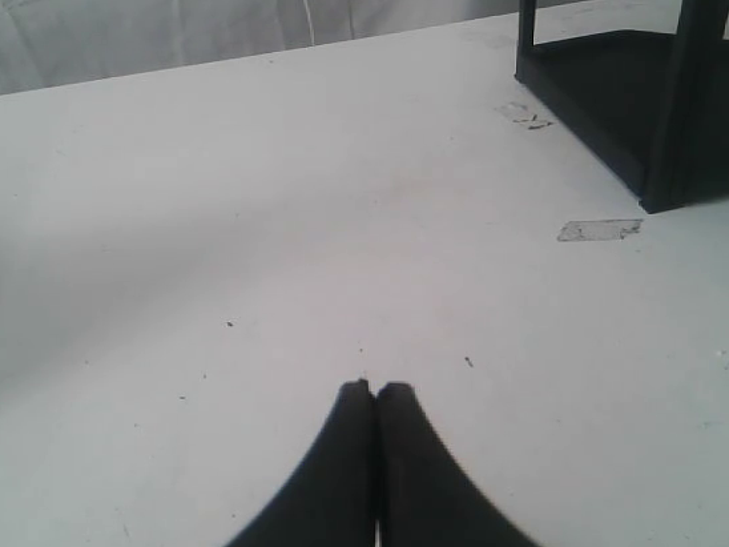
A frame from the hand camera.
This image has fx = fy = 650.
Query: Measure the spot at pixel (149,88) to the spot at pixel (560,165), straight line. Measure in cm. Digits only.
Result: 46.1
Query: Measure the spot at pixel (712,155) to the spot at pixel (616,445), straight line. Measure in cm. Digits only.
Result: 27.6
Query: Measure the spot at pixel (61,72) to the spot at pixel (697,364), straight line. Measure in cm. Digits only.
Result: 79.7
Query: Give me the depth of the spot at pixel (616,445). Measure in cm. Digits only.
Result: 30.6
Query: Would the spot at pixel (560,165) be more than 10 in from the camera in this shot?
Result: Yes.
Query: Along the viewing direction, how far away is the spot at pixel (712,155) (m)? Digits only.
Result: 0.480
